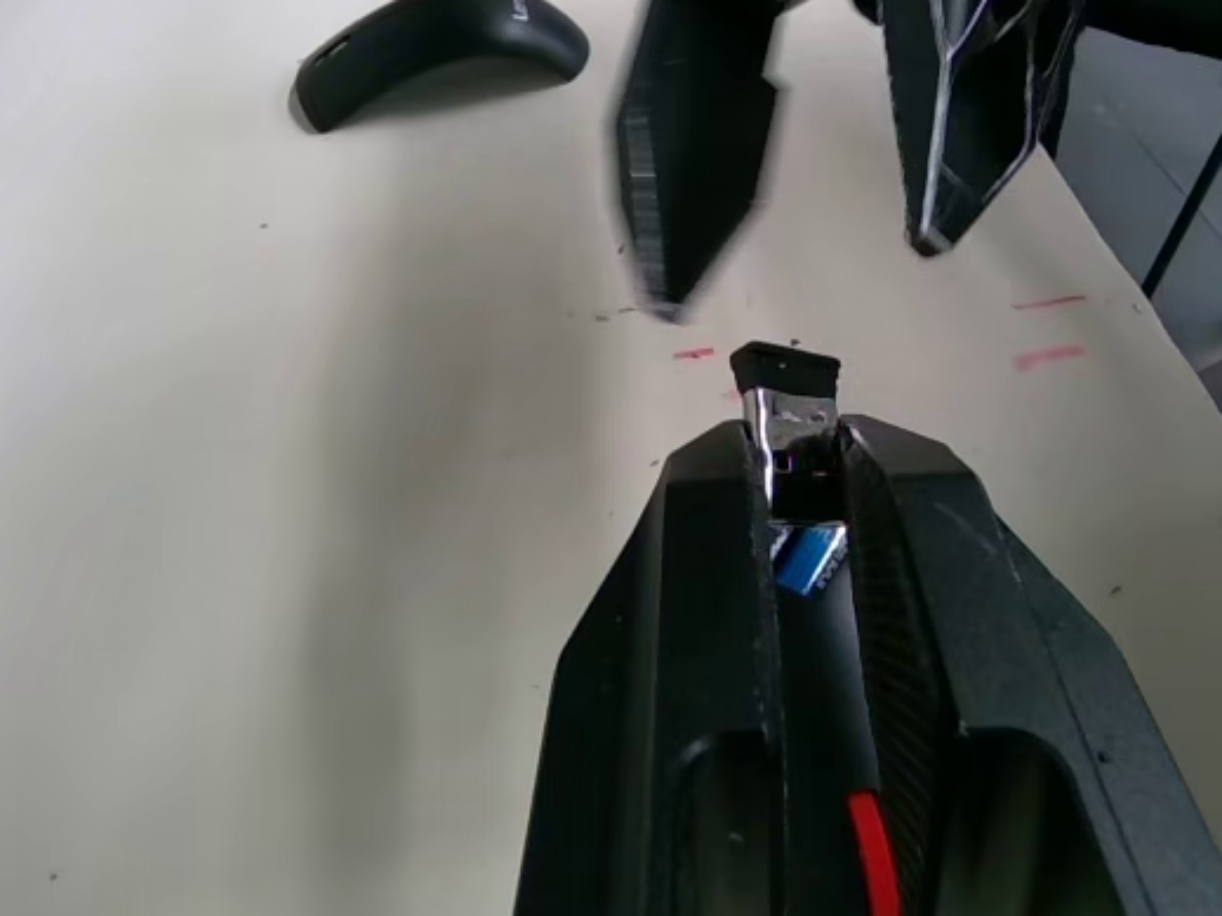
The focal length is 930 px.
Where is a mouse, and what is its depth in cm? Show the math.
Position in the image: (443, 24)
Opposite edges: (298, 75), (570, 19)
Size in the image = √((570 − 298)² + (75 − 19)²) = 278 px
Physical size ≈ 10.5 cm
Depth = focal length × physical size / size in the image = 930 × 10.5 / 278 = 35.1 cm
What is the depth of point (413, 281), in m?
0.291
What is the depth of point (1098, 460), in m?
0.235
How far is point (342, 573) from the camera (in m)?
0.224
